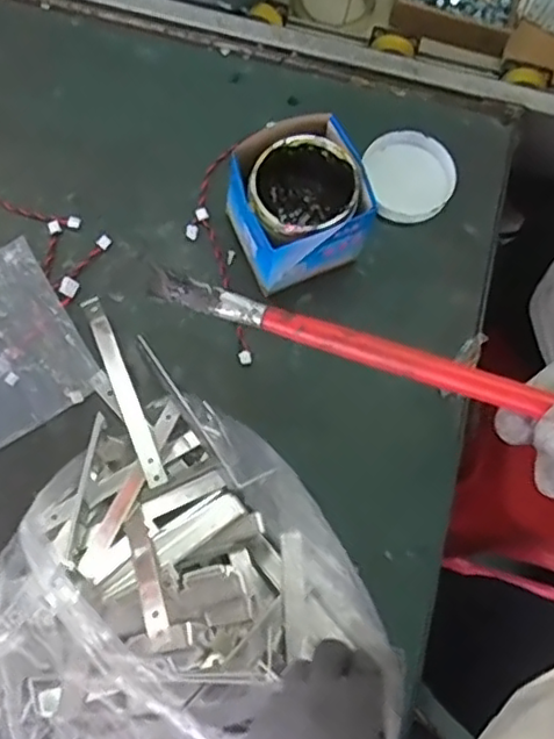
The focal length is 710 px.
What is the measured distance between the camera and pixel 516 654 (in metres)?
0.597

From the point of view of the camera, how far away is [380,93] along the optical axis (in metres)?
0.690

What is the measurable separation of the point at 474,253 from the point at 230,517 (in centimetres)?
32.8

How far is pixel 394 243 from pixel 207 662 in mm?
380

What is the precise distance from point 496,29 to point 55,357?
61.1cm

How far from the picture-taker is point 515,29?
792mm

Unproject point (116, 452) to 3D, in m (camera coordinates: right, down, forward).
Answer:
(-0.126, 0.065, 0.562)

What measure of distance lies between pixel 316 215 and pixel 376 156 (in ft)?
0.411

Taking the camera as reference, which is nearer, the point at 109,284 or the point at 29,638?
the point at 29,638

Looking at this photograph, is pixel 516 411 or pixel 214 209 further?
pixel 214 209

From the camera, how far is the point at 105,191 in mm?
656

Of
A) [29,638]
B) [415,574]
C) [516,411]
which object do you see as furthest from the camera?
[415,574]

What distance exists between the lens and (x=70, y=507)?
548 millimetres

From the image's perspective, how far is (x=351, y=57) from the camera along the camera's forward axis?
2.278 feet

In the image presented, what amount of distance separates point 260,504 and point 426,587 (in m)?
0.143

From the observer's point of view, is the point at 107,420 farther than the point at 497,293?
No

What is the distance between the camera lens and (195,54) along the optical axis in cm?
68.9

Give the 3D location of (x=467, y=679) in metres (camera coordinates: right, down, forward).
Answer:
(0.161, 0.261, 0.617)

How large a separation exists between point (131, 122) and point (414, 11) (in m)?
0.364

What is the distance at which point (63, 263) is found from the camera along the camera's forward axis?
628 millimetres

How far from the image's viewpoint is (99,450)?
0.560 metres

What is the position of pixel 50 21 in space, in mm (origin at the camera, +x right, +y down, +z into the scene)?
(-228, -350, 696)

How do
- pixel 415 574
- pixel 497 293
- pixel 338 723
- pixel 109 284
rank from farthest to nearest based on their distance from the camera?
1. pixel 497 293
2. pixel 109 284
3. pixel 415 574
4. pixel 338 723
